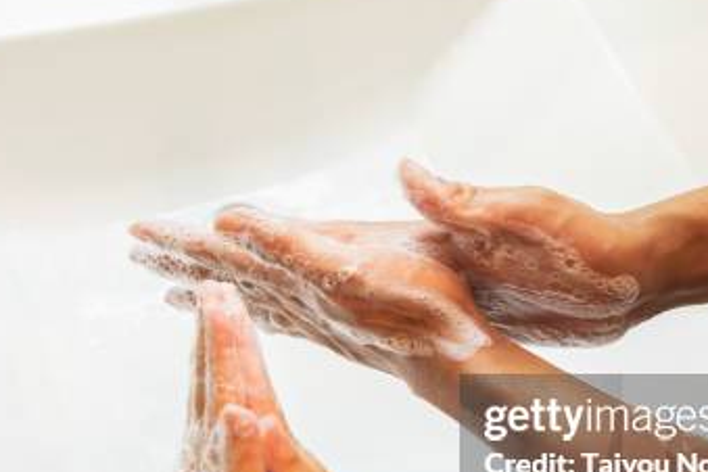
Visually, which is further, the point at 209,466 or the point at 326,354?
the point at 326,354

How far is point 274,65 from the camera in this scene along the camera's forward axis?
2.33ft

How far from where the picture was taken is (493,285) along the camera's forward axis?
62 cm

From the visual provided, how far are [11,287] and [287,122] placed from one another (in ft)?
0.86

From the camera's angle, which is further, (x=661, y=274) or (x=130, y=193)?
(x=130, y=193)

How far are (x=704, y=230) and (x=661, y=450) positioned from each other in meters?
0.16

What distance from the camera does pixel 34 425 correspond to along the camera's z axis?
60cm

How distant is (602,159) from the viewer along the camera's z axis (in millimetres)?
719

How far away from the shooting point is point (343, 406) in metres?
0.67

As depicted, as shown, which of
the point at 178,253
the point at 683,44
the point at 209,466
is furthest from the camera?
the point at 683,44

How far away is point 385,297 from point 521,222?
10 centimetres

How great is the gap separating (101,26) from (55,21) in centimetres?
3

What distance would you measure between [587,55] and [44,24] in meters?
0.43

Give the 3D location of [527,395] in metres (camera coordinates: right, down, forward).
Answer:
(0.11, 0.10, 0.56)

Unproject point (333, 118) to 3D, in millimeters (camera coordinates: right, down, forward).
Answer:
(-19, -103, 765)

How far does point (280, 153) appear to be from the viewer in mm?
754

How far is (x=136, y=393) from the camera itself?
64 centimetres

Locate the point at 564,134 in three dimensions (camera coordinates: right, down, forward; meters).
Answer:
(0.18, -0.09, 0.74)

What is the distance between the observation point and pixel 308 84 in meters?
0.73

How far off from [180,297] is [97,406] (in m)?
0.10

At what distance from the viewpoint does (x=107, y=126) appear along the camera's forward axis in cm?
68

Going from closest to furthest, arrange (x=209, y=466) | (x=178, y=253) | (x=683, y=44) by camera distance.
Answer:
(x=209, y=466) → (x=178, y=253) → (x=683, y=44)

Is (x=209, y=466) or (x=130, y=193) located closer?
(x=209, y=466)
